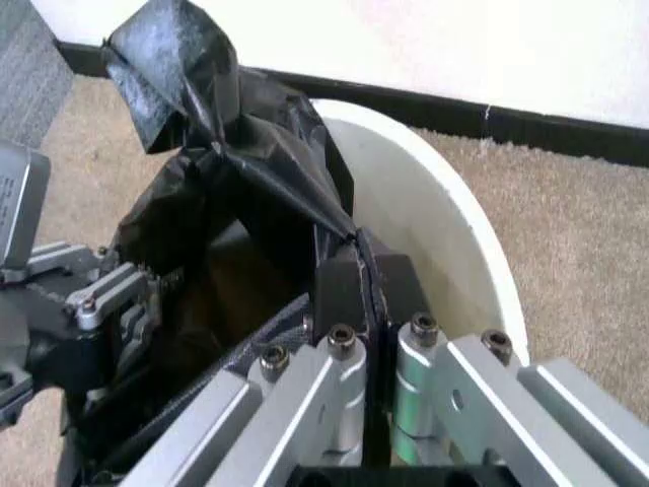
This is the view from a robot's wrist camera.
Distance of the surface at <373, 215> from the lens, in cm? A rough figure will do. 26 cm
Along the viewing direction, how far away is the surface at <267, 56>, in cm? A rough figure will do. 54 cm
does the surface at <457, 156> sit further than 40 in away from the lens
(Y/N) N
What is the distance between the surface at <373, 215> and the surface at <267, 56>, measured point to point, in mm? 373 mm
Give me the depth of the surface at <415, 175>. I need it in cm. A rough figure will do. 22 cm
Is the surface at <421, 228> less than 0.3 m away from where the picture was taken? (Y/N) Y
